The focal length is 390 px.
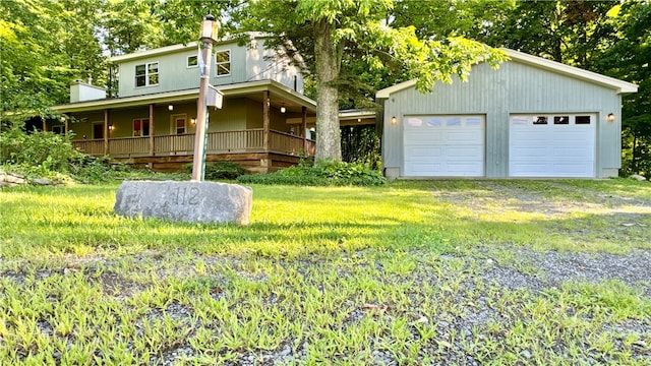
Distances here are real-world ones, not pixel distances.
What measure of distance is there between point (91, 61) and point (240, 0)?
17898 mm

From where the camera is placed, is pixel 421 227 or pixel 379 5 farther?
pixel 379 5

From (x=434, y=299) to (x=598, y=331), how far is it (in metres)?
0.75

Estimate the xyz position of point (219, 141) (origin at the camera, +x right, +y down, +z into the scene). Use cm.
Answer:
(-387, -150, 1423)

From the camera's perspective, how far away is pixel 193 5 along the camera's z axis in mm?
10039

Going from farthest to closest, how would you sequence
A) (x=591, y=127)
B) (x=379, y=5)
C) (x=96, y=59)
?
(x=96, y=59)
(x=591, y=127)
(x=379, y=5)

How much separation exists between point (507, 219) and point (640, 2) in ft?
50.4

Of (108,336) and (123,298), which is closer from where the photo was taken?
(108,336)

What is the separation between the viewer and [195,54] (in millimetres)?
15992

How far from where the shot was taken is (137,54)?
55.5 feet

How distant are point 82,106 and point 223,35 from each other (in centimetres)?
838

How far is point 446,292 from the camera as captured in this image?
2.24 m

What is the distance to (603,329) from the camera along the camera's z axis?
1.87m

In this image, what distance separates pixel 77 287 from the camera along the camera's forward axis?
2.06m

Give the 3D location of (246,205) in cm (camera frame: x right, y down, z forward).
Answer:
(-77, 22, 384)

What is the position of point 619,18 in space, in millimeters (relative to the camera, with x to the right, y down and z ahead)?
(12138, -6771, 16109)

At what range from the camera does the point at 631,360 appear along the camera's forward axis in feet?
5.33

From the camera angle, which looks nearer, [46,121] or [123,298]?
[123,298]

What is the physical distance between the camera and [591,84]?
1151 cm

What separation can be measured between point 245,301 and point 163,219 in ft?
6.88

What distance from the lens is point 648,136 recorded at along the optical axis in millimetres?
16969

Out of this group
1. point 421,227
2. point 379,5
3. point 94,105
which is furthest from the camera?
point 94,105

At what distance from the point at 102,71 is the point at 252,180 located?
2014 centimetres
